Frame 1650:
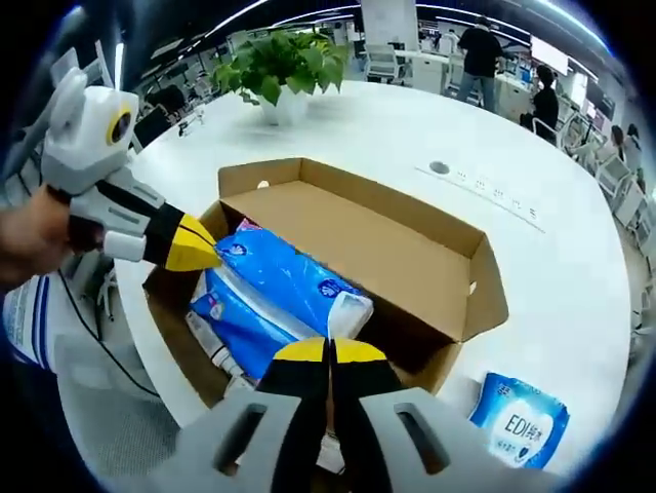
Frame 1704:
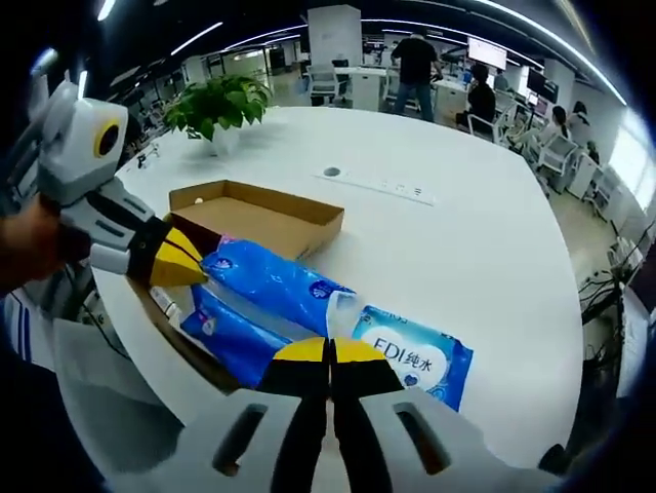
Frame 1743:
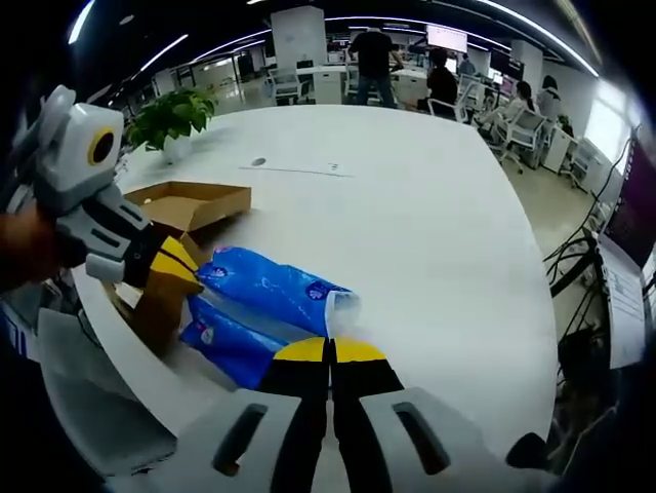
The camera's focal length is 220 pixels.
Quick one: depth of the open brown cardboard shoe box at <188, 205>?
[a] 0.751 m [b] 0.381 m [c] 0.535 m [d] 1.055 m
b
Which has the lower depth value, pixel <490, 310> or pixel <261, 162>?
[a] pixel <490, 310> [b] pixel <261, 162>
a
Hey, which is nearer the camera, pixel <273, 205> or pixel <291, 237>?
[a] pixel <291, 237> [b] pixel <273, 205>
a
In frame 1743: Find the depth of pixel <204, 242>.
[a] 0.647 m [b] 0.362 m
b
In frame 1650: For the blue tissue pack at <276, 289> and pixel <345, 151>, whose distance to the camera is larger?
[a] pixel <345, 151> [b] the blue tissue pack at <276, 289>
a
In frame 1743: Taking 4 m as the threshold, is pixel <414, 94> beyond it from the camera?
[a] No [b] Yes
a
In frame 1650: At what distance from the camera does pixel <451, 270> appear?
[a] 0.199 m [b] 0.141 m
a
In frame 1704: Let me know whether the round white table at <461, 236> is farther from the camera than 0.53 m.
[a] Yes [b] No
b
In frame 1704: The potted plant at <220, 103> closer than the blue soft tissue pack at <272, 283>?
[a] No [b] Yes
a
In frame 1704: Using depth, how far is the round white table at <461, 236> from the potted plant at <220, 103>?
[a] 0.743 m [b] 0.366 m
a
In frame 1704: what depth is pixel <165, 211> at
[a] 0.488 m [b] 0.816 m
a
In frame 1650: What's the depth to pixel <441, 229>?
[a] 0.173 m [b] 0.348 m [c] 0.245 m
c
